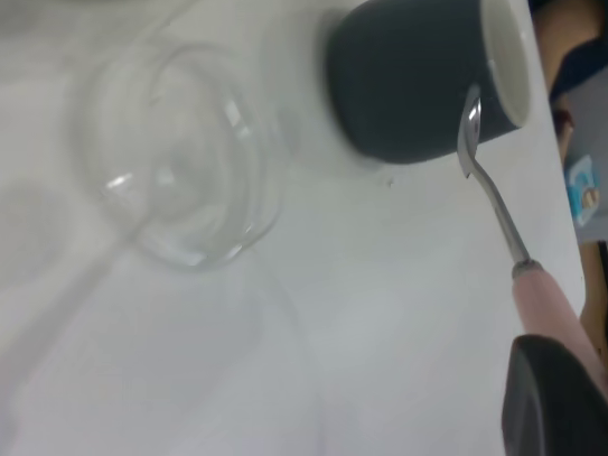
Compared with point 215,34, is point 522,401 farther from the camera? (Y/N)
N
What's the camera's distance to point 353,226 (cm)? Roughly is fine.
roughly 37 cm
checking depth order, point 202,284 or point 438,127 nearer the camera?
point 202,284
